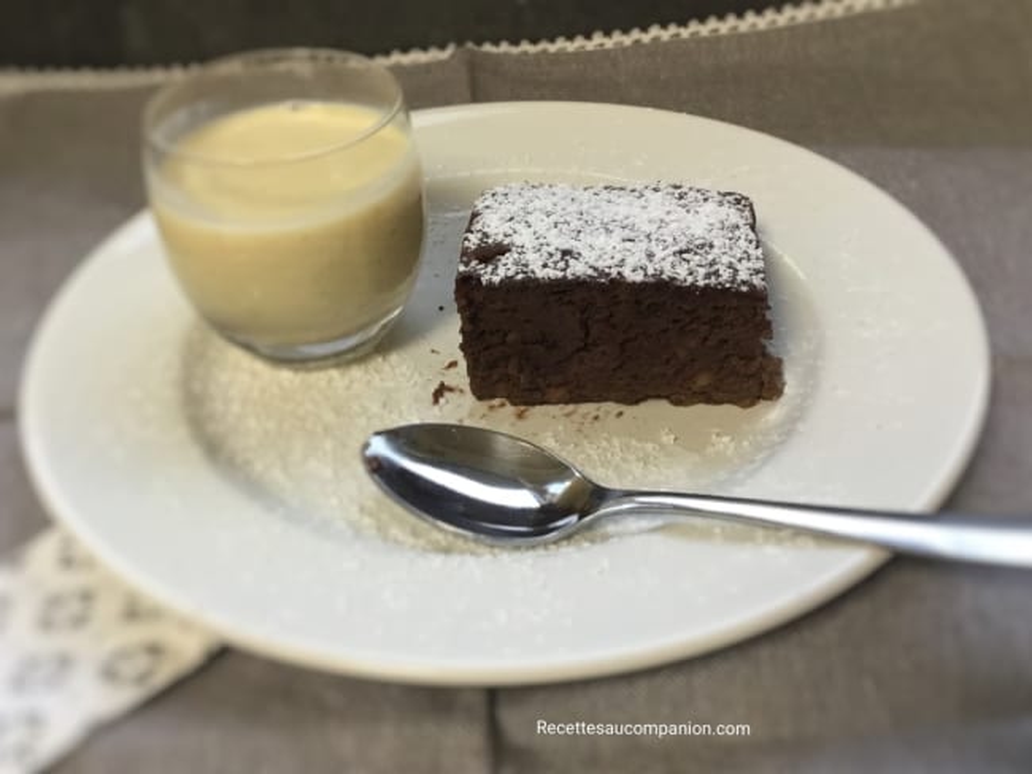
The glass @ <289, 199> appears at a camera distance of 0.34 meters.
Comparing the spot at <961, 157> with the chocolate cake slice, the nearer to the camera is the chocolate cake slice.
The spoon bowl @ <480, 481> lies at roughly 0.33 meters from the camera.
